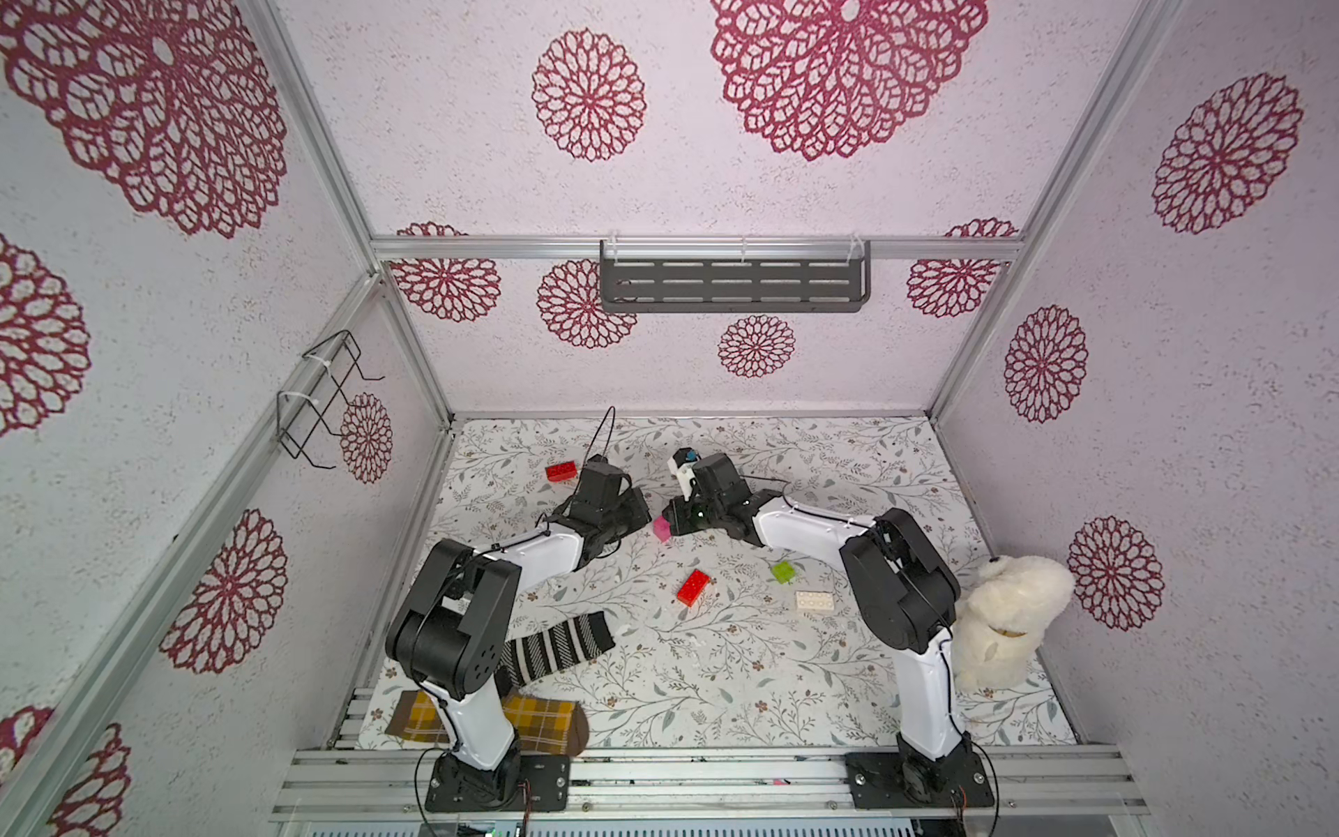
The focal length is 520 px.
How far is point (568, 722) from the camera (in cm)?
80.7
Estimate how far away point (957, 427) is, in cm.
122.4
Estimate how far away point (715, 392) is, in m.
1.24
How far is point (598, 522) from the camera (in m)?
0.76
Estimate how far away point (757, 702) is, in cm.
83.2
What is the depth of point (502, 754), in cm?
64.6
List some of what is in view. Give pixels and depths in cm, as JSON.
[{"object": "red flat lego brick", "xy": [697, 582], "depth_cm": 94.6}, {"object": "black white striped sock", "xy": [543, 652], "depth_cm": 87.5}]
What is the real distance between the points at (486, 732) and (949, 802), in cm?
64.9
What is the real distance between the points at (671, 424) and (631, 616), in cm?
48.5
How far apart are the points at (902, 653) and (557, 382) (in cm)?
91.1
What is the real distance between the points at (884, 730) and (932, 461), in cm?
59.9
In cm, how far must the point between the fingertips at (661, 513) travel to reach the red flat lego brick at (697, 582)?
14.4
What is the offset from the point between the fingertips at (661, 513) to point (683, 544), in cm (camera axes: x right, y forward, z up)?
4.3, 3.5, -6.4
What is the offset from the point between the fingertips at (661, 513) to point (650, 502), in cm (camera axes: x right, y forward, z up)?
-2.4, 9.8, 1.4
